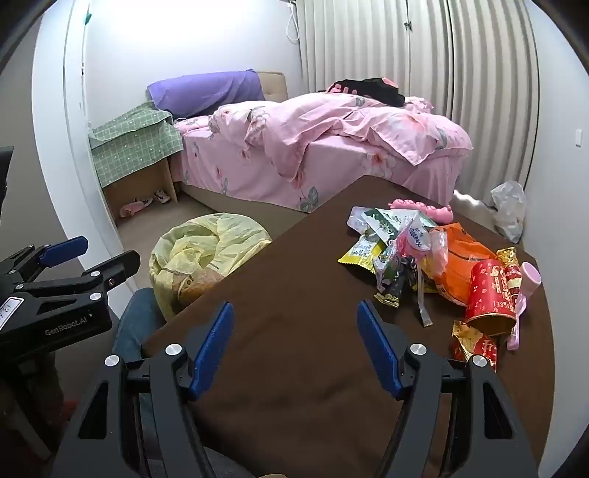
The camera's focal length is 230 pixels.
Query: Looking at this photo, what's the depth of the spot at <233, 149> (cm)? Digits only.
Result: 99.0
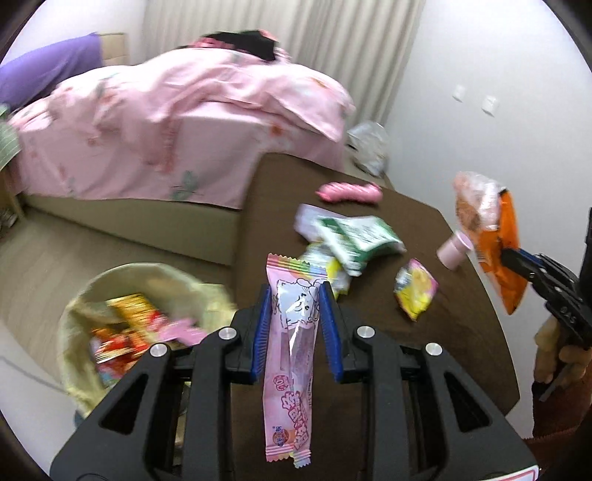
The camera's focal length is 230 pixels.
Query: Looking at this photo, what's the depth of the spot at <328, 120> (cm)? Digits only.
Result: 42.4
